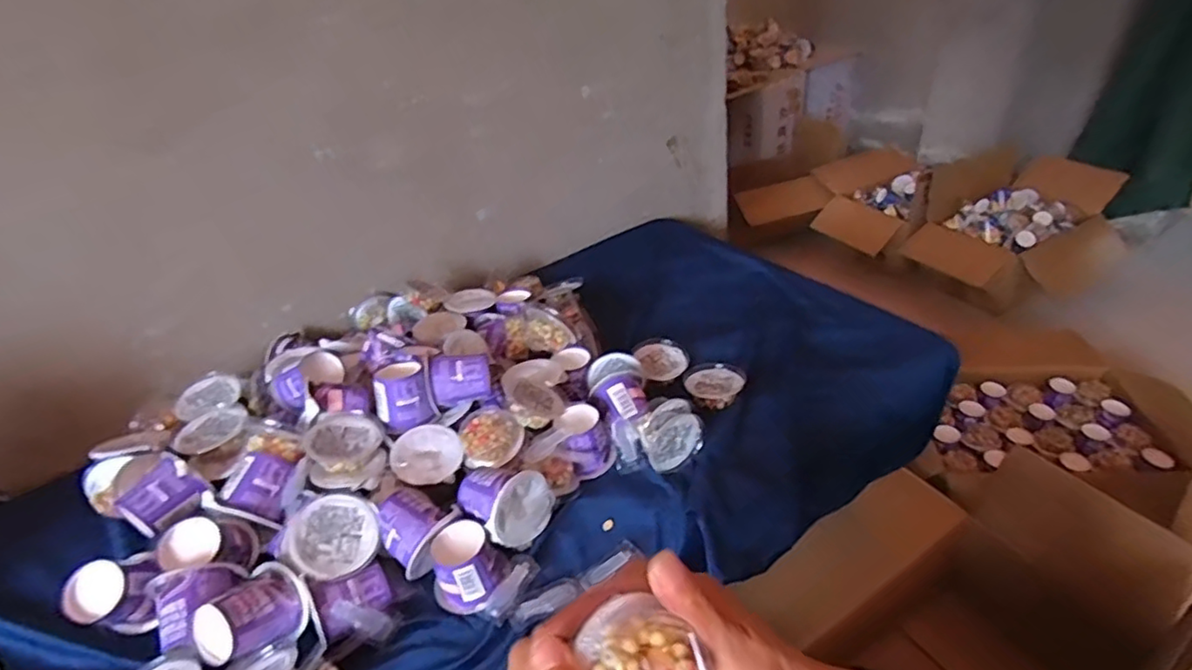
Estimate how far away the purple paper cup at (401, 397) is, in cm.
66.2
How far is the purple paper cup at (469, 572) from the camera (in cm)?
56.3
